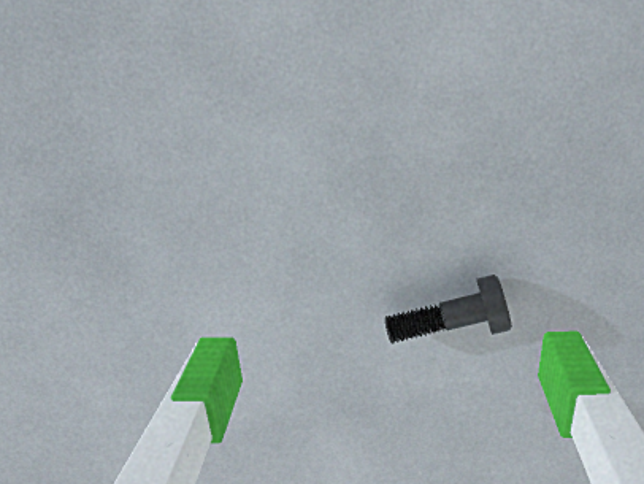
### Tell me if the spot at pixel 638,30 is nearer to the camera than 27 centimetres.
Yes

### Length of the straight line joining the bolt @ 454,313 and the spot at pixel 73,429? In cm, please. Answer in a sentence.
The bolt @ 454,313 and the spot at pixel 73,429 are 12.9 centimetres apart.

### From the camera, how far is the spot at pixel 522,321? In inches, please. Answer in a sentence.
From where the picture was taken, the spot at pixel 522,321 is about 5.7 inches away.

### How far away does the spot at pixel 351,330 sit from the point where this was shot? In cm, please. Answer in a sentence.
The estimated depth of the spot at pixel 351,330 from the camera is 15.3 centimetres.

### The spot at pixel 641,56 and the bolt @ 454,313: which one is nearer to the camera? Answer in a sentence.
Looking at the spot at pixel 641,56 and the bolt @ 454,313, what sits nearer the lens is the spot at pixel 641,56.

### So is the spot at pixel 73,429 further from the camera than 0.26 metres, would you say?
No

